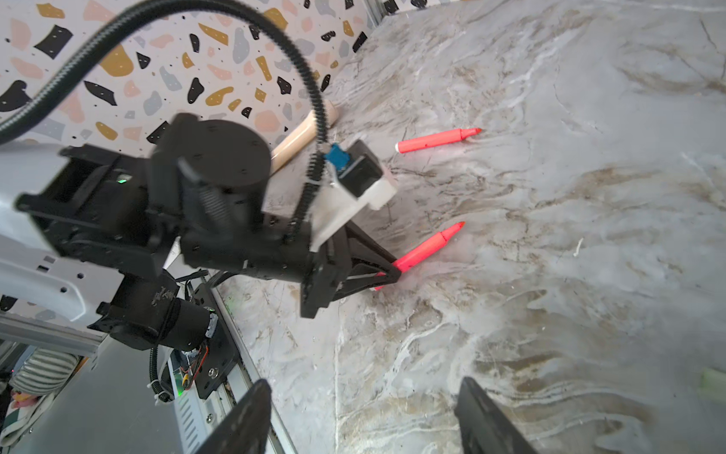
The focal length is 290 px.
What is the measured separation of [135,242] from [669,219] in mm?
417

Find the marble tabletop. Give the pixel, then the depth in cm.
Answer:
[583, 196], 27.6 cm

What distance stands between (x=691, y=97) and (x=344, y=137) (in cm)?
44.8

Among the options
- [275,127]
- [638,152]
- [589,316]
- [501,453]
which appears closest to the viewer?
[501,453]

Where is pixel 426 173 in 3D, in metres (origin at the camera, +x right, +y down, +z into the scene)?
(0.087, -0.069, 0.397)

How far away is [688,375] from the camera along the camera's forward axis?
7.32 inches

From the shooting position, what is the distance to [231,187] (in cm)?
18.0

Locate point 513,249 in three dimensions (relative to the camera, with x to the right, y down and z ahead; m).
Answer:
(0.149, 0.021, 0.284)

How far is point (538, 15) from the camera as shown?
0.446m

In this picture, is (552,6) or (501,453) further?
(552,6)

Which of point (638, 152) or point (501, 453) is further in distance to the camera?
point (638, 152)

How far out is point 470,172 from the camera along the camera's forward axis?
35.9 centimetres

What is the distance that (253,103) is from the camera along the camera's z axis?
0.687m

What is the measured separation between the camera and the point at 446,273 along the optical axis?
1.008ft

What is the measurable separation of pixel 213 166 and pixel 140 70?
55.2cm

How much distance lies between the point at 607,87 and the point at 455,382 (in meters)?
0.341

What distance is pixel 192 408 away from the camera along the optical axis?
0.393 metres

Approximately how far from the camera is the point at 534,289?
0.257 metres
